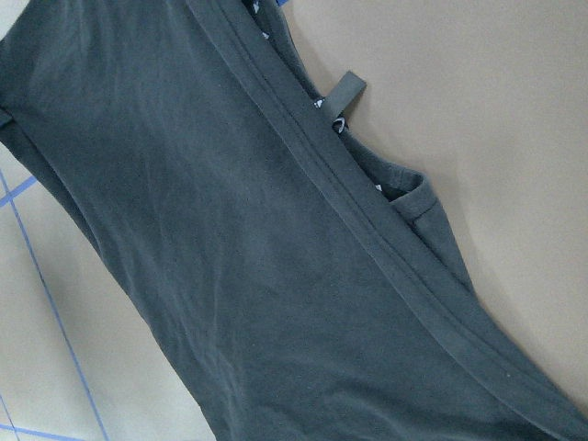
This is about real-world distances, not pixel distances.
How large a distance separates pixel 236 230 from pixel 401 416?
0.189 meters

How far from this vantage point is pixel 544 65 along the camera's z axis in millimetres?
216

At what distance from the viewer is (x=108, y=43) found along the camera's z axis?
1.271ft

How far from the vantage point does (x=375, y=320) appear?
0.302 m

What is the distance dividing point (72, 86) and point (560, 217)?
0.436 m

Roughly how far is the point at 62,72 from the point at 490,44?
0.398m

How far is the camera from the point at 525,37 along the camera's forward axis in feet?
0.712

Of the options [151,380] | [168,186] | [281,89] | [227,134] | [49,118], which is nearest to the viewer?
[281,89]

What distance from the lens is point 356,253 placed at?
0.298 metres

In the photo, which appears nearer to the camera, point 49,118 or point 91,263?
point 49,118

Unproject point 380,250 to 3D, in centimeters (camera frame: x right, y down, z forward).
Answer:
(5.6, 2.1, 28.0)

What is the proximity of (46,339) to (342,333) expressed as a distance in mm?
534

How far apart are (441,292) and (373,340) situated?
0.212ft

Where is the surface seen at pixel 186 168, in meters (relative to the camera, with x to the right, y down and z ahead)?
(-0.094, -0.044, 0.368)

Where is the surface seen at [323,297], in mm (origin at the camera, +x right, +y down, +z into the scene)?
(22, 59, 320)

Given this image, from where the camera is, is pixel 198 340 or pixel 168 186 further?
pixel 198 340

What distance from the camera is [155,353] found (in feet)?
1.592

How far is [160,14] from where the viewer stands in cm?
34.4

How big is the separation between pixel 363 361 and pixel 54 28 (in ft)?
1.428

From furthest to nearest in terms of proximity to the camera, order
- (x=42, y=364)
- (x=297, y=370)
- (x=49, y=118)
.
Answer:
(x=42, y=364)
(x=49, y=118)
(x=297, y=370)

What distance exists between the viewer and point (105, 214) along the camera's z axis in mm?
453

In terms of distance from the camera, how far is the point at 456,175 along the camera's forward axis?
253 millimetres
